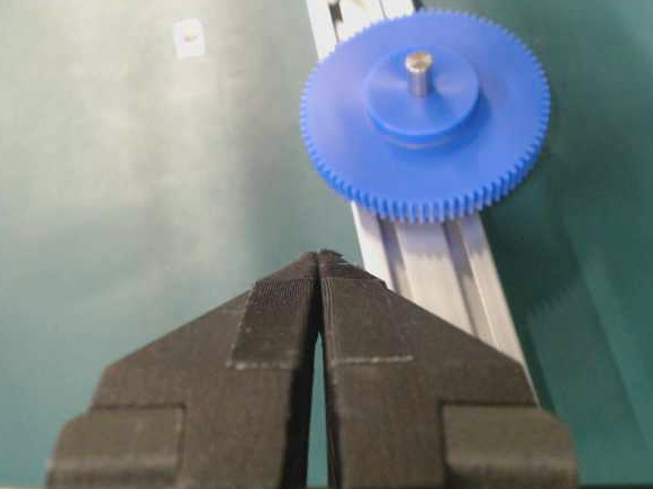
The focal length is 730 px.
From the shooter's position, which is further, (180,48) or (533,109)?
(180,48)

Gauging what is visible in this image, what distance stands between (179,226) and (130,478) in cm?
32.8

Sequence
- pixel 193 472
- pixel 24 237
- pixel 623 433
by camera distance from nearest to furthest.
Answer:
1. pixel 193 472
2. pixel 623 433
3. pixel 24 237

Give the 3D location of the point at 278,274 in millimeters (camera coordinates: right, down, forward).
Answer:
(-9, 6, 139)

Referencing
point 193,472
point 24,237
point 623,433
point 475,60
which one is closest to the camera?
point 193,472

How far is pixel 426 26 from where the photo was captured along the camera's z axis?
0.362m

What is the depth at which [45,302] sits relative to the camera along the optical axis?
0.387 m

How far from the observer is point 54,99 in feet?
1.499

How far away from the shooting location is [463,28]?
0.359 meters

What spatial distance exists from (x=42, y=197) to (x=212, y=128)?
4.16 inches

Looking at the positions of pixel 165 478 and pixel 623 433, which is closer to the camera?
pixel 165 478

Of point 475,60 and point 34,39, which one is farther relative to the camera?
point 34,39

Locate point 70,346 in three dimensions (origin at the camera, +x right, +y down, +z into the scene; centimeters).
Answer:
(-13.1, 5.2, 37.3)

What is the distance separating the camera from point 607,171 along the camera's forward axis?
0.375m

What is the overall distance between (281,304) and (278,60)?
0.346 m

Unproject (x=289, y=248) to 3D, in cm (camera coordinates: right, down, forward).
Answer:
(-1.9, 0.2, 38.1)

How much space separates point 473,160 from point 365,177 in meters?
0.049

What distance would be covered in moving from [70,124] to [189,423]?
40.2cm

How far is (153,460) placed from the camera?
0.077 metres

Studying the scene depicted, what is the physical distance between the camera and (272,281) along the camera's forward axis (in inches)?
5.27

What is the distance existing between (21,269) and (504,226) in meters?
0.259

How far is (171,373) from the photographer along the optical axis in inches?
3.63

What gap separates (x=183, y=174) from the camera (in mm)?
414
